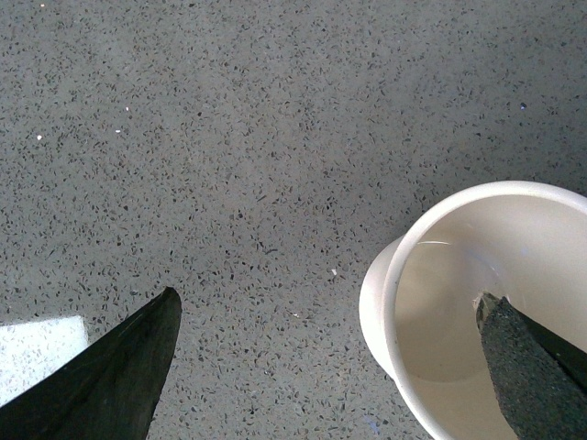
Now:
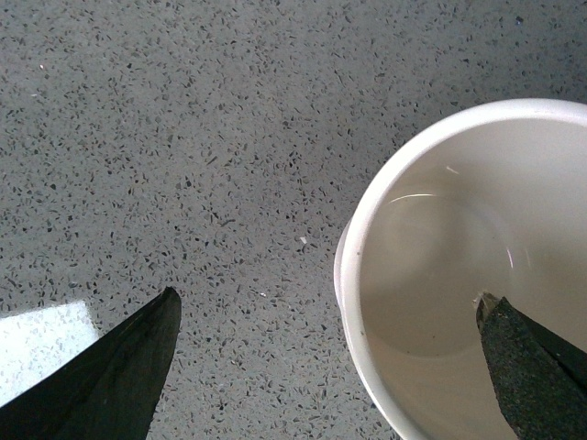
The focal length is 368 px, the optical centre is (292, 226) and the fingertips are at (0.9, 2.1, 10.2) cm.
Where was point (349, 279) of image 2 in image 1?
[388, 302]
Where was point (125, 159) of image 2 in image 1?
[189, 190]
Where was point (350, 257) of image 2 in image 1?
[390, 284]
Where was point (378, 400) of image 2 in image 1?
[411, 400]
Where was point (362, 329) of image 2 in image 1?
[396, 339]
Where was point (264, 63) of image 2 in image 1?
[311, 122]
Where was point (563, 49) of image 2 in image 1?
[559, 131]
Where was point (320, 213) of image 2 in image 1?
[350, 250]
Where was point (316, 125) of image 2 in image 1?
[351, 176]
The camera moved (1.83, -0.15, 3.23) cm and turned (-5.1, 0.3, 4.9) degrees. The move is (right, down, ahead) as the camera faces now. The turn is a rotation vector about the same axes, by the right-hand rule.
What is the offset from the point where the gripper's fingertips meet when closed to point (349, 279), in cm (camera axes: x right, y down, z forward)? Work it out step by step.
Match in image 1: (388, 302)
Lens distortion: small
With the camera's turn undone = (388, 302) rotated by (5.1, -0.3, -4.9) degrees = (389, 260)
Shift in x = 389 - 349 = 40 px
Pixels from centre = 389 - 292 = 97 px
Depth = (focal length × move right - pixels from centre × move ahead) / shift = (368 × 1.83 - 97 × 3.23) / 40 = (673.44 - 313.31) / 40 = 360.13 / 40 = 9.0 cm
Right of the camera = (x - centre x) × depth / focal length = (349 - 292) × 9.0 / 368 = 1.4 cm
Down from the camera = (y - centre y) × depth / focal length = (279 - 226) × 9.0 / 368 = 1.3 cm
Offset = (right, down, depth) - fingertips = (1.4, 1.3, 9.0) - (0.9, 2.1, 10.2) = (0.5, -0.8, -1.2) cm
Between the fingers? maybe
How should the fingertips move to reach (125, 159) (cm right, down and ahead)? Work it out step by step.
Match in image 1: (189, 190)
Lens distortion: small
With the camera's turn undone = (189, 190) rotated by (5.1, -0.3, -4.9) degrees = (182, 166)
Shift in x = 182 - 125 = 57 px
Pixels from centre = 182 - 292 = -110 px
Depth = (focal length × move right - pixels from centre × move ahead) / shift = (368 × 1.83 - (-110) × 3.23) / 57 = (673.44 - (-355.3)) / 57 = 1028.74 / 57 = 18.0 cm
Right of the camera = (x - centre x) × depth / focal length = (125 - 292) × 18.0 / 368 = -8.2 cm
Down from the camera = (y - centre y) × depth / focal length = (159 - 226) × 18.0 / 368 = -3.3 cm
Offset = (right, down, depth) - fingertips = (-8.2, -3.3, 18.0) - (0.9, 2.1, 10.2) = (-9.1, -5.4, 7.8) cm
Between the fingers? no
